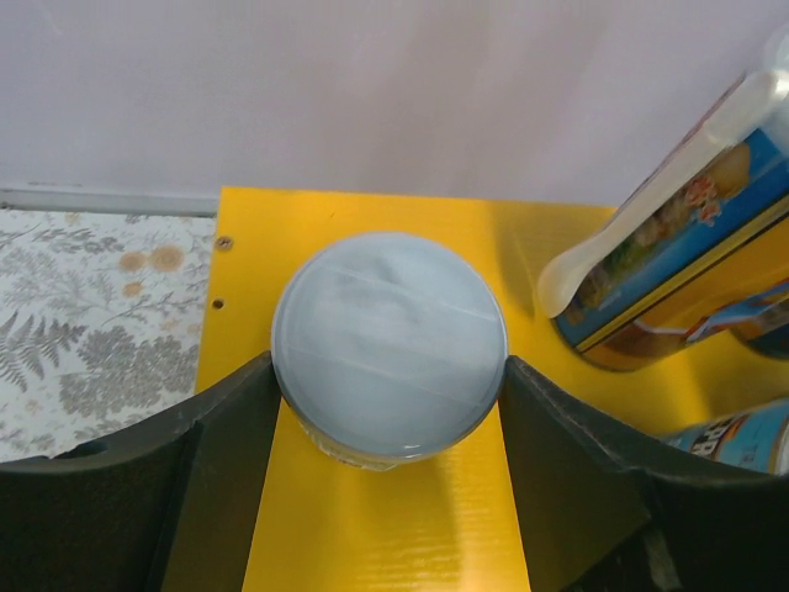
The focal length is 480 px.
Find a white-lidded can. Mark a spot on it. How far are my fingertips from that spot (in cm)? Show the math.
Where the fingertips would meet: at (385, 362), depth ≈ 14.9 cm
White-lidded can: at (390, 333), depth ≈ 13.4 cm
Forward = object depth − fingertip depth = 13.4 − 14.9 = -1.5 cm
Right of the fingertips ≈ 0.2 cm
Down from the fingertips ≈ -1.0 cm
Total distance = √(forward² + right² + down²) = √((-1.5)² + 0.2² + (-1.0)²) = 1.8 cm
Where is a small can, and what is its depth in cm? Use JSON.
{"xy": [748, 438], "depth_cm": 12.4}
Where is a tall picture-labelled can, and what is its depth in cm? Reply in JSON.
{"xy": [681, 265], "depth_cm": 16.0}
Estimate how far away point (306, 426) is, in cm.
12.7
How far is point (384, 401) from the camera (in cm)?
12.7
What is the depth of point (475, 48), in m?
0.460
